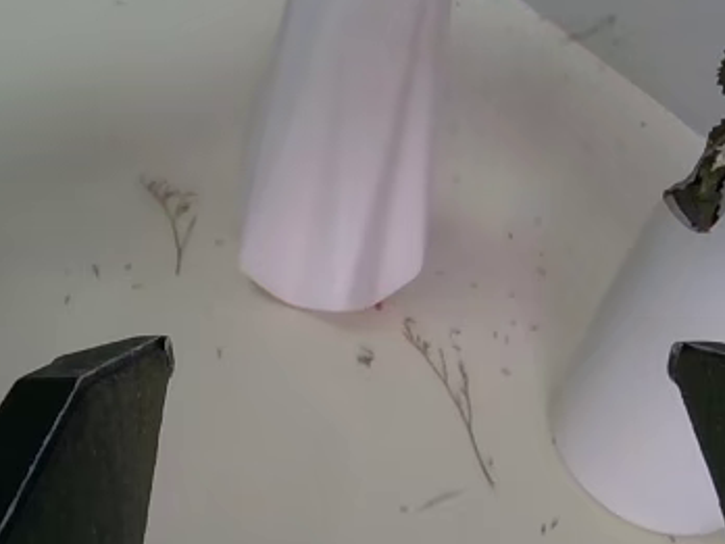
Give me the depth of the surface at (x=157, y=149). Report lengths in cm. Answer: Approximately 38.0 centimetres.
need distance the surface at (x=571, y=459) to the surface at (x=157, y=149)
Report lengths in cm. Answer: Roughly 22.9 centimetres in a straight line.
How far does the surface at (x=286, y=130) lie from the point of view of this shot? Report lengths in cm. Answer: 27.9 centimetres.
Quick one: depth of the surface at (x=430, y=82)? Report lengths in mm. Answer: Roughly 276 millimetres.
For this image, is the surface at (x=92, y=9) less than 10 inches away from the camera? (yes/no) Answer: No
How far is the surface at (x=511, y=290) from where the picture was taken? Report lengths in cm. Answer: The camera is 35.4 centimetres from the surface at (x=511, y=290).
